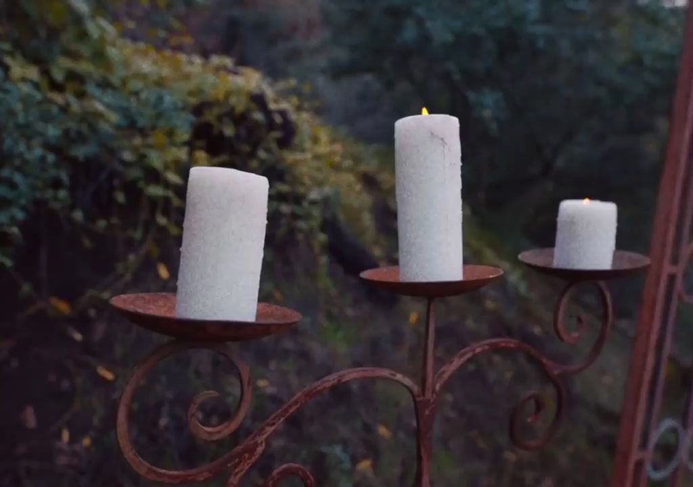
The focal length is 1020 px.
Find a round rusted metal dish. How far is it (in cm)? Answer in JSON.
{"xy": [202, 330], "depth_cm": 93.6}
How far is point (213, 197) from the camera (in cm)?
97.3
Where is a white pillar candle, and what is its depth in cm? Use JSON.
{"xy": [429, 198], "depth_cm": 107.2}
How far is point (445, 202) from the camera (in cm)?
107.6
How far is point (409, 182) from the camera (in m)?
1.08
